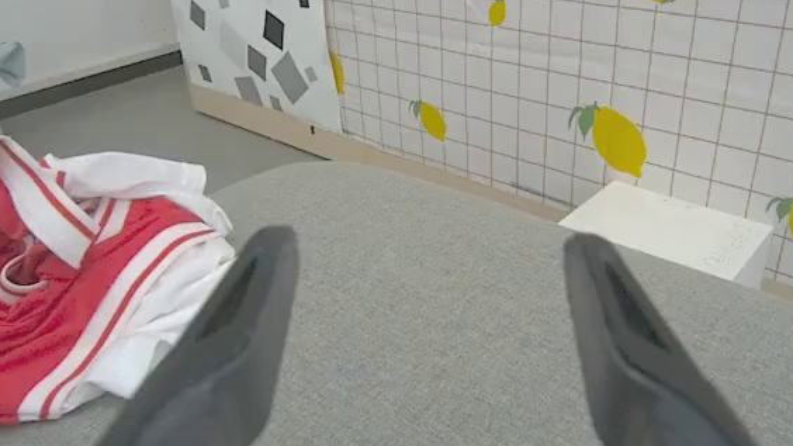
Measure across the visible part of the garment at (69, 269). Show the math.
Actual size ≈ 14.5 cm
Opposite edges: (46, 418), (87, 157)
Size in pixels = √((87 − 46)² + (418 − 157)²) = 264 px
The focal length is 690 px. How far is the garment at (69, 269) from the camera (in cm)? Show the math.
Distance = focal length × actual size / size in pixels = 690 × 14.5 / 264 = 37.9 cm
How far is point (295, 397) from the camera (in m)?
0.327
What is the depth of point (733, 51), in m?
0.814
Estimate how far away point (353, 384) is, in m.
0.332
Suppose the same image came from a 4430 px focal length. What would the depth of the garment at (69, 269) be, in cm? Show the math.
Distance = focal length × actual size / size in pixels = 4430 × 14.5 / 264 = 243.3 cm
